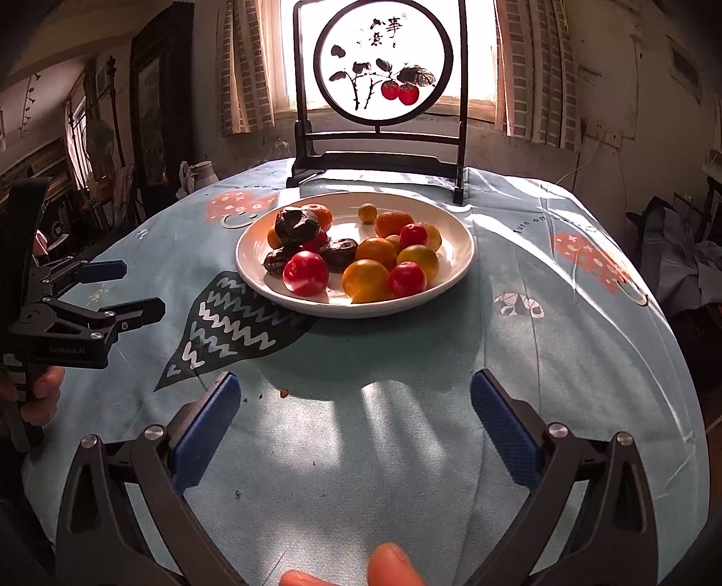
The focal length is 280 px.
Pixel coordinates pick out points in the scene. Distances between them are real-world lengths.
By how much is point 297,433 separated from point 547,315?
8.65 inches

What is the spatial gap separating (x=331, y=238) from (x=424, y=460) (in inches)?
10.69

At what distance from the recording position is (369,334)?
0.705ft

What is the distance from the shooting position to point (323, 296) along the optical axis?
0.25m

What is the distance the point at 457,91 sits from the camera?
0.83 m

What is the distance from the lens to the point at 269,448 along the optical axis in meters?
0.15

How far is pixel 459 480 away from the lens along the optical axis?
120 mm

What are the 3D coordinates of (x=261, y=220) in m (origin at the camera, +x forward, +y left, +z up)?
(0.327, 0.121, 0.093)

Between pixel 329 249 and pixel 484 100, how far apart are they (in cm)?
105.4

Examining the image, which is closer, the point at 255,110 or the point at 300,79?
the point at 300,79

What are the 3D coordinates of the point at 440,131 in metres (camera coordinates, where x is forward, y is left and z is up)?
(0.949, -0.335, 0.660)

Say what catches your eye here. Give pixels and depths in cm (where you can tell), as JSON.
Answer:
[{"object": "white plate", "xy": [456, 266]}, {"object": "stand", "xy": [384, 77], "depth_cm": 41.4}, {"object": "light blue tablecloth", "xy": [564, 338], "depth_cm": 18.1}]

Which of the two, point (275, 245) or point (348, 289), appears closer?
point (348, 289)

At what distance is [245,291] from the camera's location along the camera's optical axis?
0.27m

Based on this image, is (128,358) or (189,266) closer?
(128,358)

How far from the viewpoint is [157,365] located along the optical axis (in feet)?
0.63

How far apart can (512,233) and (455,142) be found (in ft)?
0.79

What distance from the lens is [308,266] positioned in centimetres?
22.6
